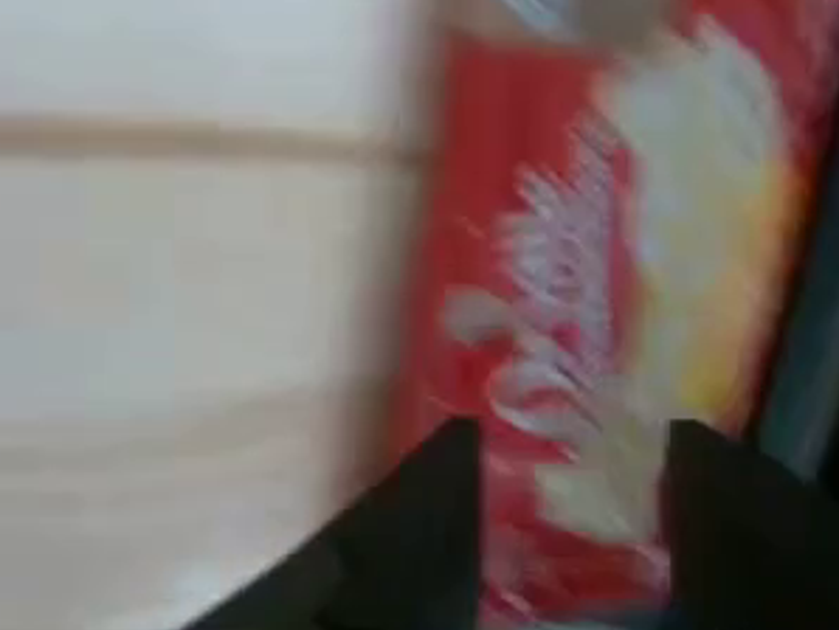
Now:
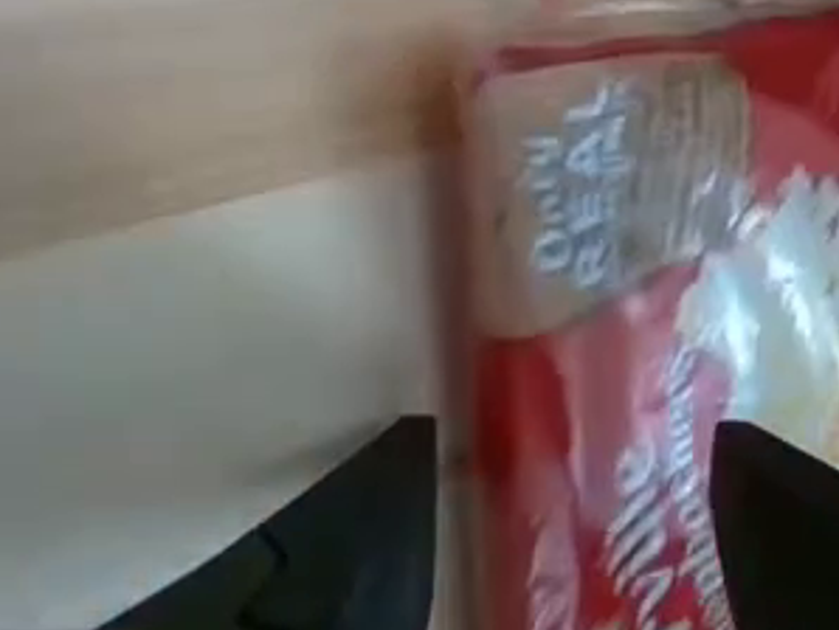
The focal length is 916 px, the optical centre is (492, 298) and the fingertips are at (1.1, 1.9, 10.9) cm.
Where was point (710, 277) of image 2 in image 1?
[622, 70]
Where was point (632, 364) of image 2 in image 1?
[550, 99]
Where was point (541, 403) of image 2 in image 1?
[478, 86]
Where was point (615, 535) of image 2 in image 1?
[517, 232]
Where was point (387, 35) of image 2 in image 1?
out of view
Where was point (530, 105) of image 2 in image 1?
out of view
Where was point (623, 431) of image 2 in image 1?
[534, 146]
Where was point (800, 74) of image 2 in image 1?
out of view
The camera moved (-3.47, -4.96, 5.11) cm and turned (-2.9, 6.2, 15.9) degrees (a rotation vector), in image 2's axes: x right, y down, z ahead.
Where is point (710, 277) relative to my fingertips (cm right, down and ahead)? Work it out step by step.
In image 1: (622, 70)
Lens distortion: small
Corrected for the turn = (622, 70) rotated by (2.9, -6.2, -15.9) degrees = (450, 8)
Parallax in y = 8 − 277 = -269 px
Pixels from centre = 8 − 298 = -290 px
Depth = (focal length × move down − pixels from centre × move ahead) ÷ parallax = (916 × (-4.96) − (-290) × 5.11) ÷ (-269) = (-4543.36 − (-1481.9)) ÷ (-269) = -3061.46 ÷ (-269) = 11.4 cm
Right of the camera = (x − centre x) × depth ÷ focal length = (710 − 492) × 11.4 ÷ 916 = 2.7 cm
Down from the camera = (y − centre y) × depth ÷ focal length = (277 − 298) × 11.4 ÷ 916 = -0.3 cm
From the fingertips = (right, down, depth) − fingertips = (2.7, -0.3, 11.4) − (1.1, 1.9, 10.9) = (1.6, -2.2, 0.5) cm
Between the fingers? no
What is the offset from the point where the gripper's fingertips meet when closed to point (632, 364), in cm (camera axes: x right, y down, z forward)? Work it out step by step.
In image 1: (550, 99)
Lens distortion: small
Corrected for the turn = (550, 99) rotated by (2.9, -6.2, -15.9) degrees = (388, 55)
Parallax in y = 55 − 364 = -309 px
Pixels from centre = 55 − 298 = -243 px
Depth = (focal length × move down − pixels from centre × move ahead) ÷ parallax = (916 × (-4.96) − (-243) × 5.11) ÷ (-309) = (-4543.36 − (-1241.73)) ÷ (-309) = -3301.63 ÷ (-309) = 10.7 cm
Right of the camera = (x − centre x) × depth ÷ focal length = (632 − 492) × 10.7 ÷ 916 = 1.6 cm
Down from the camera = (y − centre y) × depth ÷ focal length = (364 − 298) × 10.7 ÷ 916 = 0.8 cm
From the fingertips = (right, down, depth) − fingertips = (1.6, 0.8, 10.7) − (1.1, 1.9, 10.9) = (0.5, -1.1, -0.2) cm
Between the fingers? maybe
